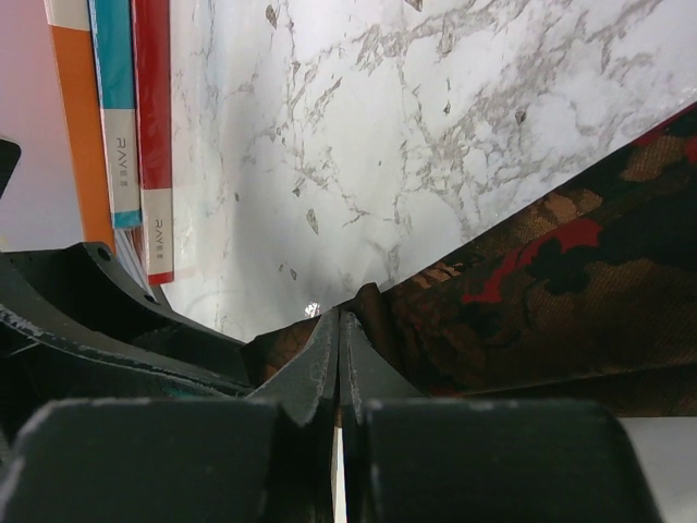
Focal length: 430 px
lateral correction for the dark brown red-patterned fabric necktie ... right
